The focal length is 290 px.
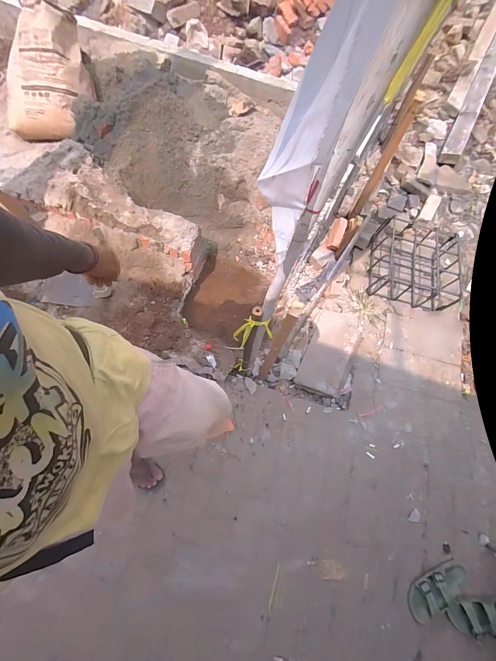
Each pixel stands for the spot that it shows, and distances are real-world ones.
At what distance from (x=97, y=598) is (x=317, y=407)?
3.416ft

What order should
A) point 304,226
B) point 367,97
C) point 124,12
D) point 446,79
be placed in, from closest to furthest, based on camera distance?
point 367,97
point 304,226
point 124,12
point 446,79

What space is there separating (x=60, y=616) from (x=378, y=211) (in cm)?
222.6

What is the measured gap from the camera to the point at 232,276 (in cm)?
164.2

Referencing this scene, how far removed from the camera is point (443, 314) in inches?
57.72

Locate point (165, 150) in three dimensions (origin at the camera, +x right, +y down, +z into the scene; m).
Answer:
(-0.400, -0.873, 1.426)

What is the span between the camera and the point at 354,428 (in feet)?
4.135

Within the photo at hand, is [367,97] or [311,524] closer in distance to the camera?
[367,97]

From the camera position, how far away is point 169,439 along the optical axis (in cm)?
56.1

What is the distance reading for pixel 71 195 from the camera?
125.6cm

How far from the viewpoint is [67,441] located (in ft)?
0.867

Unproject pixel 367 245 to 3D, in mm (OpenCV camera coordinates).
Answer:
(637, -457, 1574)

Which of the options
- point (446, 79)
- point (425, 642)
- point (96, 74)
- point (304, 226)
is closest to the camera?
point (304, 226)

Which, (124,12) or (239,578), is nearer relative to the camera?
(239,578)

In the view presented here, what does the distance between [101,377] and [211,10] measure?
2.456 metres

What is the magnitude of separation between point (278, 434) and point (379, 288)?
85.3 centimetres

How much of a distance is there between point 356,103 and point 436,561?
1.431m

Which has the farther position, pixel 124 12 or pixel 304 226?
pixel 124 12

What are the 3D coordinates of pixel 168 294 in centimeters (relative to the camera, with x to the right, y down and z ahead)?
(-37.9, -17.3, 140.3)

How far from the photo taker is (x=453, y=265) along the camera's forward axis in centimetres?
144.7

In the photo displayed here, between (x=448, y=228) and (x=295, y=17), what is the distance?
1.578 meters

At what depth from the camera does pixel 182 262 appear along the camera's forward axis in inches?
55.05

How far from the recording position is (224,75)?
1.503 metres
